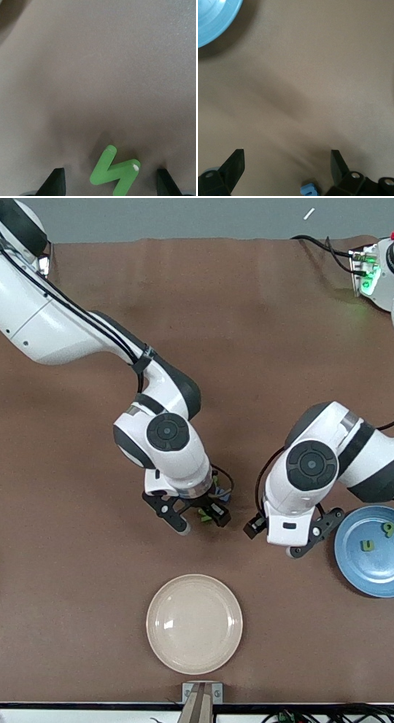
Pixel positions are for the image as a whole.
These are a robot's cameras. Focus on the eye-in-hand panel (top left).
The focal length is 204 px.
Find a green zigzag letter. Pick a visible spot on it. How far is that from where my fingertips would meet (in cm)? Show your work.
Where the fingertips would meet: at (110, 174), depth ≈ 16.4 cm
Green zigzag letter: at (113, 171), depth ≈ 14.7 cm
Forward = object depth − fingertip depth = 14.7 − 16.4 = -1.7 cm
Right of the fingertips ≈ 0.3 cm
Down from the fingertips ≈ -0.8 cm
Total distance = √(forward² + right² + down²) = √((-1.7)² + 0.3² + (-0.8)²) = 1.9 cm
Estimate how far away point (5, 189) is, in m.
0.186
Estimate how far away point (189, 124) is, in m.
0.138
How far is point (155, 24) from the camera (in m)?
0.133
